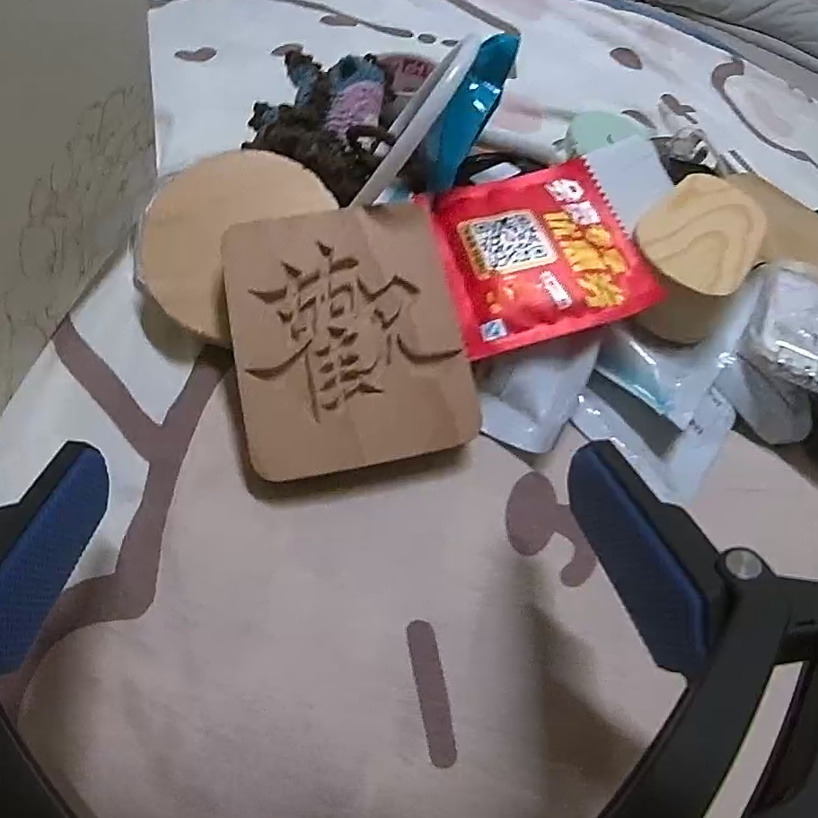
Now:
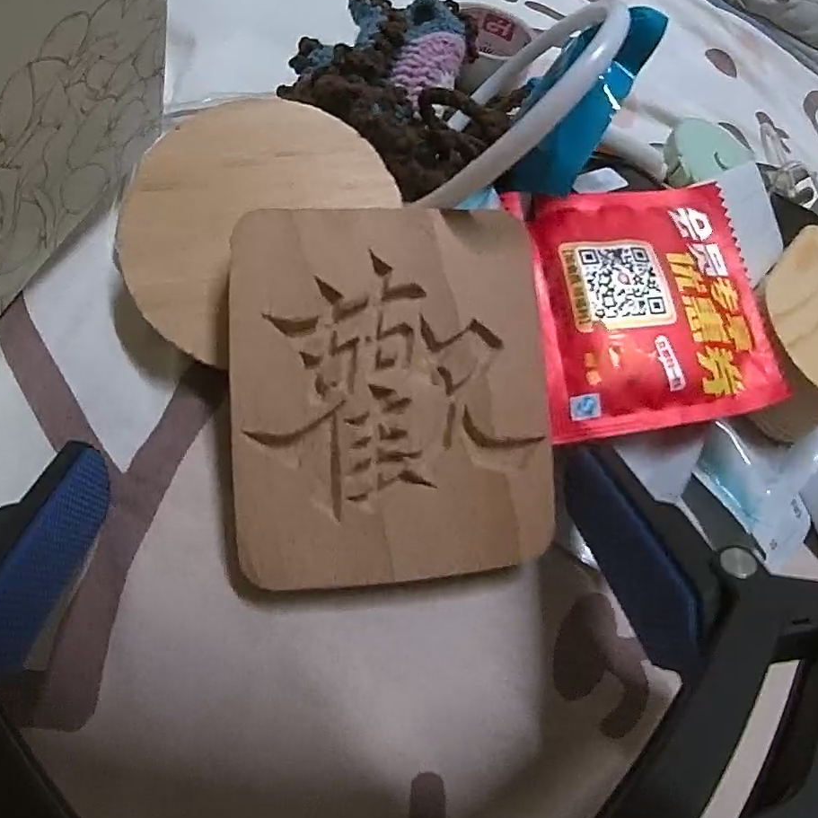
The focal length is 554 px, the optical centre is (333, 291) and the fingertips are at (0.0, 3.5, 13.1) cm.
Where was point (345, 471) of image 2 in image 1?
[319, 388]
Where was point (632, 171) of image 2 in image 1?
[526, 162]
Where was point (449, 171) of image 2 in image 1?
[365, 183]
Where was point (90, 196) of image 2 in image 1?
[112, 238]
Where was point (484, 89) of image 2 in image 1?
[398, 121]
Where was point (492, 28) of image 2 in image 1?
[410, 70]
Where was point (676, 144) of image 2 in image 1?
[572, 135]
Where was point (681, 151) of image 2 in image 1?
[576, 139]
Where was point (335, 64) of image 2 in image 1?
[281, 119]
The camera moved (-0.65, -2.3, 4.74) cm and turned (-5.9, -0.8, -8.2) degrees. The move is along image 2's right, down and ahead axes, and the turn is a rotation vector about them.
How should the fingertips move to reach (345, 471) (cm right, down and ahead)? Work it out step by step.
Match in image 1: (319, 388)
Lens distortion: small
With the camera's turn undone = (319, 388) rotated by (5.9, 0.8, 8.2) degrees = (317, 328)
Disparity in y = 328 - 471 = -143 px
Pixels from centre = 328 - 291 = 37 px
Depth = (focal length * move down - pixels from centre * move ahead) / disparity = (554 * (-2.3) - 37 * 4.74) / (-143) = (-1274.2 - 175.38) / (-143) = -1449.58 / (-143) = 10.1 cm
Right of the camera = (x - centre x) * depth / focal length = (345 - 333) * 10.1 / 554 = 0.2 cm
Down from the camera = (y - centre y) * depth / focal length = (471 - 291) * 10.1 / 554 = 3.3 cm
Offset = (right, down, depth) - fingertips = (0.2, 3.3, 10.1) - (0.0, 3.5, 13.1) = (0.2, -0.2, -3.0) cm
Between the fingers? maybe
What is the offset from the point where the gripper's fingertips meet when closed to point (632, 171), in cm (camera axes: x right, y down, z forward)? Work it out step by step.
Match in image 1: (526, 162)
Lens distortion: too large to triangulate
Depth by eye ~ 14.9 cm
Right of the camera ~ 9.2 cm
Down from the camera ~ -3.7 cm
Offset = (right, down, depth) - fingertips = (9.2, -3.7, 14.9) - (0.0, 3.5, 13.1) = (9.2, -7.2, 1.8) cm
Between the fingers? no
